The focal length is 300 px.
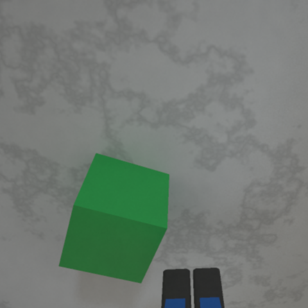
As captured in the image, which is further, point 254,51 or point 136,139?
point 136,139

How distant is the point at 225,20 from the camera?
0.09 meters

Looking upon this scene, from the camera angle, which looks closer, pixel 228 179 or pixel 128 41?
pixel 128 41

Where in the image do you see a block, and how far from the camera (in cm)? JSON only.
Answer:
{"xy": [116, 220], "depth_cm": 9.5}

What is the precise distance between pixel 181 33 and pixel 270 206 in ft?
0.26

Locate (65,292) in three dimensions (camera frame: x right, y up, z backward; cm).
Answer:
(-4.6, -7.2, -16.5)

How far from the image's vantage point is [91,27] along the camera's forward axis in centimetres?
9.4

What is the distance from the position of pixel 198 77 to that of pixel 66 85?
44mm

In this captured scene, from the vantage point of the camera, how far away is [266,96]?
10.1 cm

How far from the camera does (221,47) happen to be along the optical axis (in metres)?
0.09

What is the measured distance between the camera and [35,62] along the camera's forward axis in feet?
0.33

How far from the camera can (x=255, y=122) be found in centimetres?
10.7

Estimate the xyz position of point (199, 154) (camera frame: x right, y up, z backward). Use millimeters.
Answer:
(18, 0, -115)

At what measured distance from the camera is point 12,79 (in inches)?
4.13

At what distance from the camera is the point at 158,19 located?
0.09 meters
